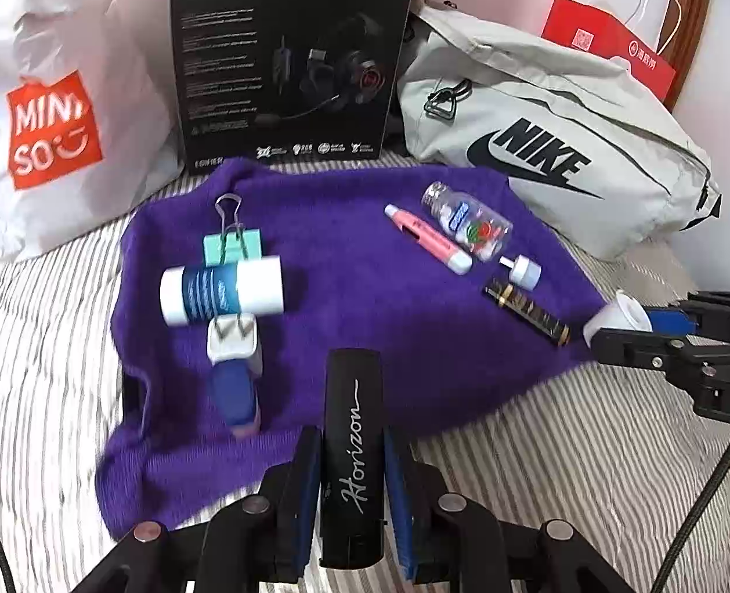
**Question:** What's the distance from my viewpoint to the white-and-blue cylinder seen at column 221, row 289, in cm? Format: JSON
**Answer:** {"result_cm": 19.6}

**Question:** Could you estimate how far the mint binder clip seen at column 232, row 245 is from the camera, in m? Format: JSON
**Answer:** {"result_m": 0.242}

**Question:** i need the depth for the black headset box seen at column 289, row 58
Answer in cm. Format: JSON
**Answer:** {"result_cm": 26.9}

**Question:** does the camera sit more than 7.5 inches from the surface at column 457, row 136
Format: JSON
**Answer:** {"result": true}

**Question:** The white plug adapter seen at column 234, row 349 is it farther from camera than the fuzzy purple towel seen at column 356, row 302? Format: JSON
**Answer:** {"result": false}

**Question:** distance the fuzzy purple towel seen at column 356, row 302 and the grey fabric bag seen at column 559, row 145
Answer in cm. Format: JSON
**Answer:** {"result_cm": 25.8}

